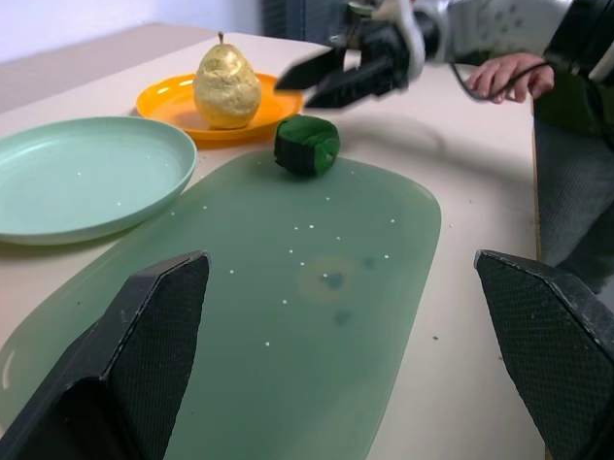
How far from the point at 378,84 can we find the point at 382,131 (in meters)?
0.108

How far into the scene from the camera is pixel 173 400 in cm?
7.5

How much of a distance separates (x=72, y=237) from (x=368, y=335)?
8.19 inches

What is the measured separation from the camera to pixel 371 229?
11.67 inches

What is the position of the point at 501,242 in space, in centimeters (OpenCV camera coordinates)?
(15.3, 1.0, 29.8)

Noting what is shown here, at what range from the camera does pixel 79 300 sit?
0.763ft

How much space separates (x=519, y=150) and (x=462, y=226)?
183 mm

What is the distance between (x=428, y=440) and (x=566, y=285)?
14.1cm

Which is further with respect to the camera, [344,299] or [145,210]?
[145,210]

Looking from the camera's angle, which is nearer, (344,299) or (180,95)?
(344,299)

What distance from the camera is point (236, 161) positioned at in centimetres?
37.2

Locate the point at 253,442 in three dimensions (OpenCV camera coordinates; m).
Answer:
(-0.025, 0.097, 0.173)

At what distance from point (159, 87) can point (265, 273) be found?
0.346 m

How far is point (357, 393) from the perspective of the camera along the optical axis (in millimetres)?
195

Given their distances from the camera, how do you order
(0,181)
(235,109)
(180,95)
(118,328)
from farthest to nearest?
(180,95) → (235,109) → (0,181) → (118,328)

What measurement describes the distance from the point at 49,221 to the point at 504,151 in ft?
1.460

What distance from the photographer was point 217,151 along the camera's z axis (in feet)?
1.288

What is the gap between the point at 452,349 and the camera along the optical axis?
8.63 inches

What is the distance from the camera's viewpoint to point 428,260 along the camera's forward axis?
0.904 feet

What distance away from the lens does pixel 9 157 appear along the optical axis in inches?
13.40

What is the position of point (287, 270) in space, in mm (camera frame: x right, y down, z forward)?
(-14, 27, 259)

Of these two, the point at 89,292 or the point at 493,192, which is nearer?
the point at 89,292

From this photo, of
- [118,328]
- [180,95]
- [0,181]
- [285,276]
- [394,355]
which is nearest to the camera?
[118,328]
